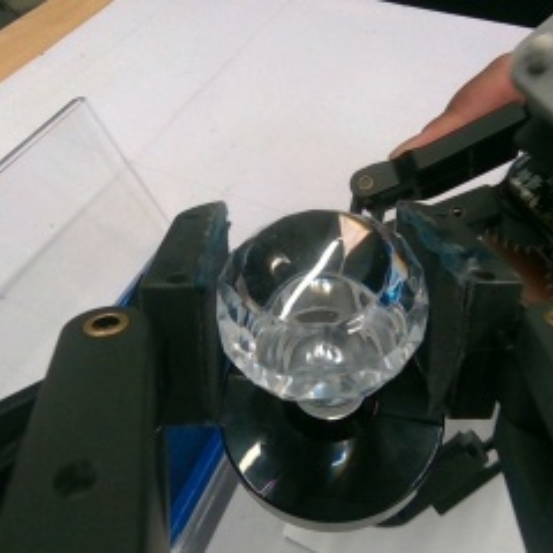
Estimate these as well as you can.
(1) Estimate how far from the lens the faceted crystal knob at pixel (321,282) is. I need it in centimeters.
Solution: 9.7 centimeters
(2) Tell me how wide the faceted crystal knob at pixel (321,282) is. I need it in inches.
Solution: 1.6 inches
